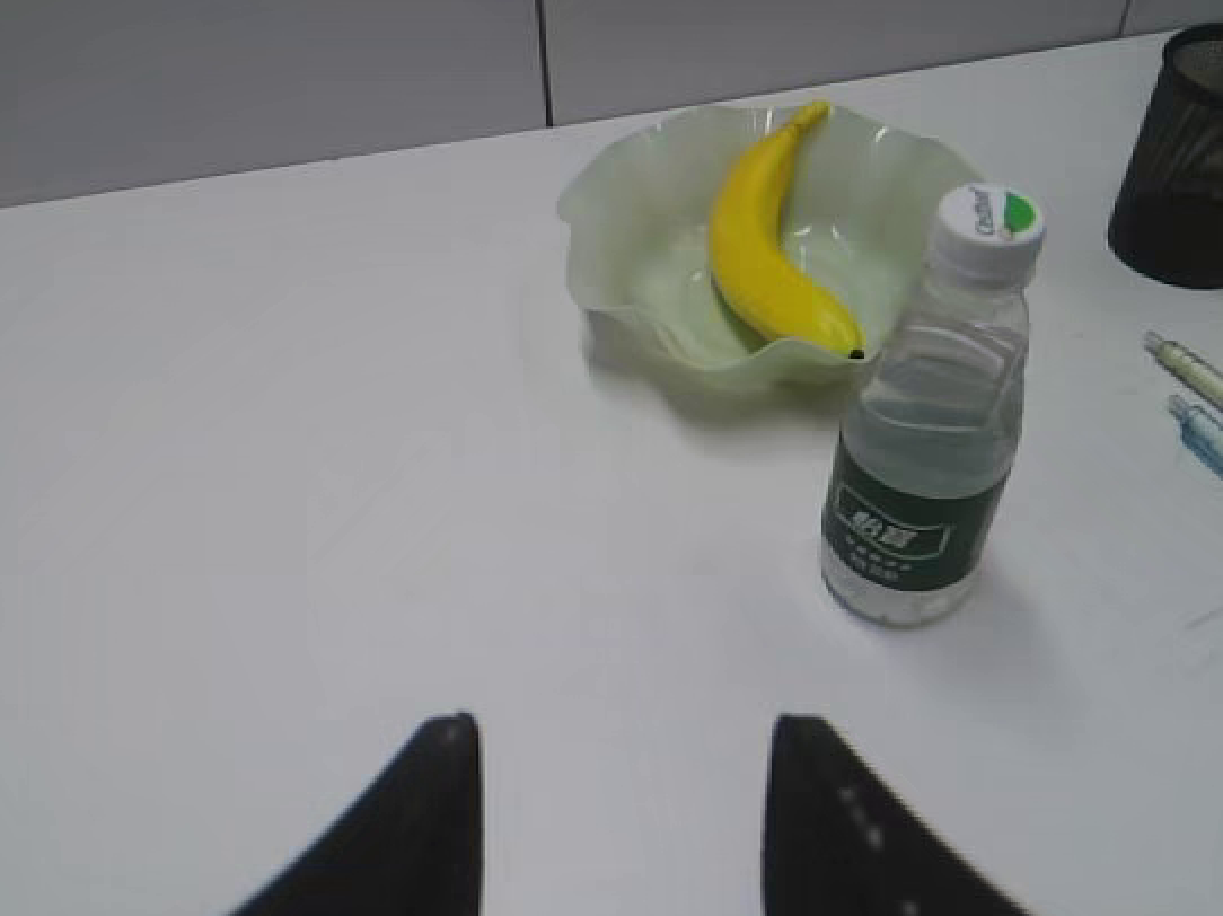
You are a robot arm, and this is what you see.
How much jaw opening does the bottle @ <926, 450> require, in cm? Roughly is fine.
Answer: Maybe 5 cm.
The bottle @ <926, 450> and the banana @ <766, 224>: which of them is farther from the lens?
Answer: The banana sits farther back.
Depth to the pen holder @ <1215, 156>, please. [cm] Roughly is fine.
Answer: It's roughly 51 cm from the lens.
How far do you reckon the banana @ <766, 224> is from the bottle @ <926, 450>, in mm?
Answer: I'd say 246 mm.
